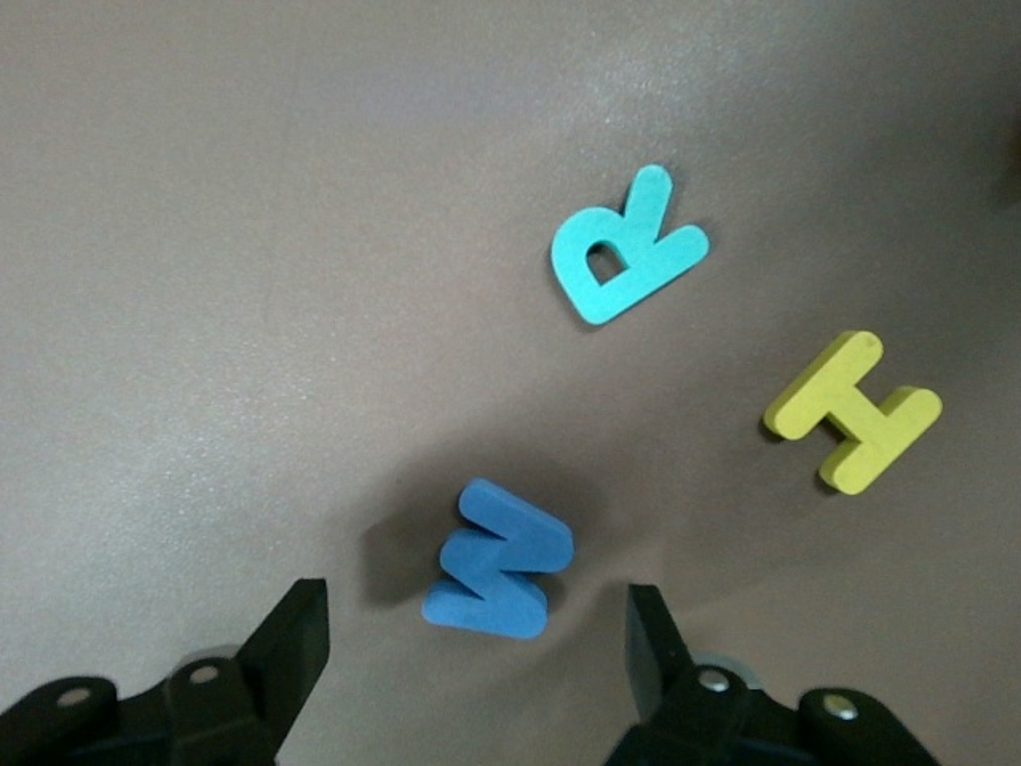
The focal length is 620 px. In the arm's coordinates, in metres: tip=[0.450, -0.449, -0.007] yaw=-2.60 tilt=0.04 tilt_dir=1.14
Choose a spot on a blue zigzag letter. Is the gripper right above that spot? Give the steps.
Blue zigzag letter: pixel (519, 541)
Going straight down, the gripper lands at: (476, 623)
Error right in the image ~ 0.011 m
Error up in the image ~ 0.025 m
Image right, in the arm's axes = (cos(yaw), sin(yaw)) = (cos(-2.60), sin(-2.60)) = (-0.857, -0.516)
Image up, in the arm's axes = (-sin(yaw), cos(yaw)) = (0.516, -0.857)
Move = error right * image right + error up * image up = 0.011 * (-0.857, -0.516) + 0.025 * (0.516, -0.857) = (0.003, -0.027) m
Target = tip + move = (0.450, -0.449) + (0.003, -0.027) = (0.453, -0.476) m
Distance to move = sqrt(0.003**2 + (-0.027)**2) = 0.027 m
Lined up (within 0.02 m)? 0.027 >= 0.02, so no
